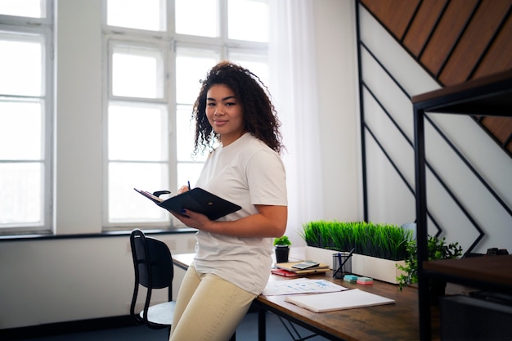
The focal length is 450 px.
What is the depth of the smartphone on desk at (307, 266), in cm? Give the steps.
Edge pixels: (291, 265), (319, 264)
Physical span ~ 12.4 cm
Span in the image = sqrt((319 - 291)**2 + (265 - 264)**2) = 28 px
Depth = focal length * physical span / span in the image = 450 * 12.4 / 28 = 199.3 cm
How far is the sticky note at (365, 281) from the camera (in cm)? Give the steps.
Edge pixels: (356, 280), (373, 281)
Physical span ~ 6.6 cm
Span in the image = sqrt((373 - 356)**2 + (281 - 280)**2) = 17 px
Depth = focal length * physical span / span in the image = 450 * 6.6 / 17 = 174.7 cm
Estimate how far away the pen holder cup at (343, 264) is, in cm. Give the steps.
Edge pixels: (341, 252), (341, 279)
Physical span ~ 11.4 cm
Span in the image = 279 - 252 = 27 px
Depth = focal length * physical span / span in the image = 450 * 11.4 / 27 = 190.0 cm
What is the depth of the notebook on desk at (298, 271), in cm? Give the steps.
Edge pixels: (275, 267), (329, 267)
Physical span ~ 24.0 cm
Span in the image = 329 - 275 = 54 px
Depth = focal length * physical span / span in the image = 450 * 24.0 / 54 = 200.0 cm
